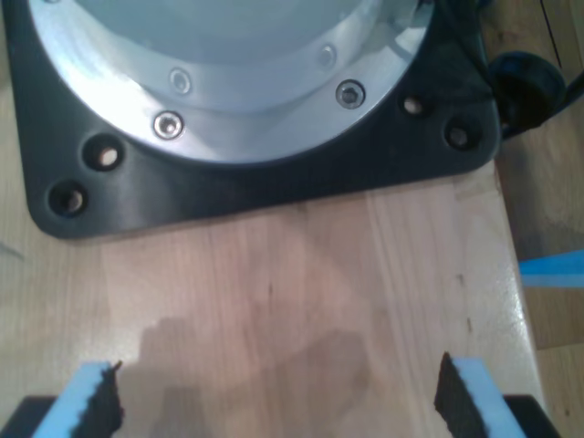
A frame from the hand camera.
Q: How far does the wooden tabletop near 301,282 sit from the black base plate near 274,182?
A: 0.034 metres
Q: Compute the depth of the spot at 217,421 in camera coordinates.
A: 0.169 metres
Q: What distance separates the wooden tabletop near 301,282 from the camera?
A: 0.173 metres
Q: What's the camera's distance to the black base plate near 274,182?
A: 0.159 metres
Q: distance the spot at 491,212 and the spot at 298,109
A: 0.076 metres
Q: Along the camera's viewing axis, how much farther is the spot at 491,212 than the spot at 298,109?
A: 0.038 metres
Q: Estimate how far from the lens the spot at 198,379 is.
A: 0.170 metres
Q: Let me know the depth of the spot at 547,142.
A: 0.980 metres
